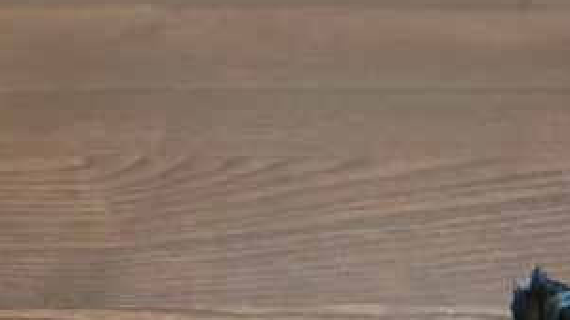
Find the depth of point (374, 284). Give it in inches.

12.9 in

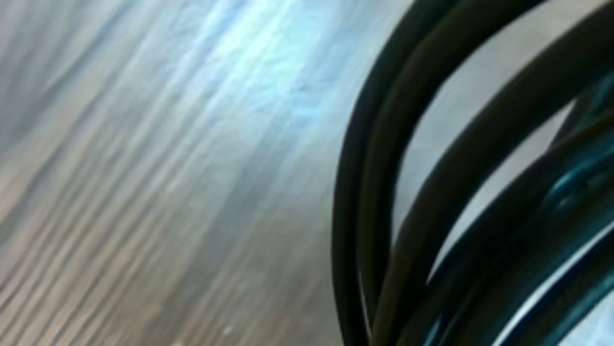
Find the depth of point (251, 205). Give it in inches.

9.2 in

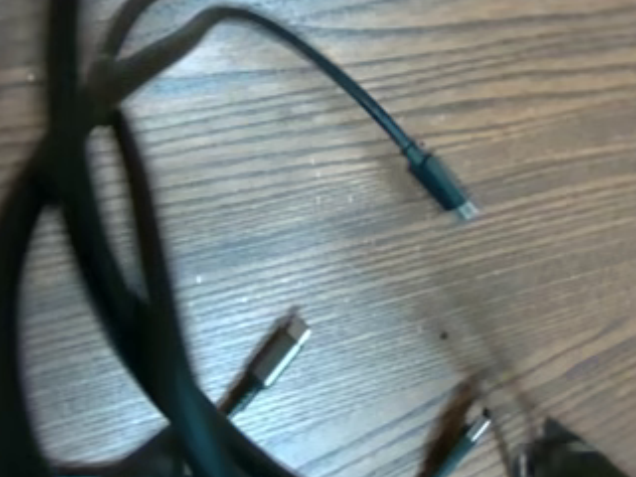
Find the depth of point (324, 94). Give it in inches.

9.3 in

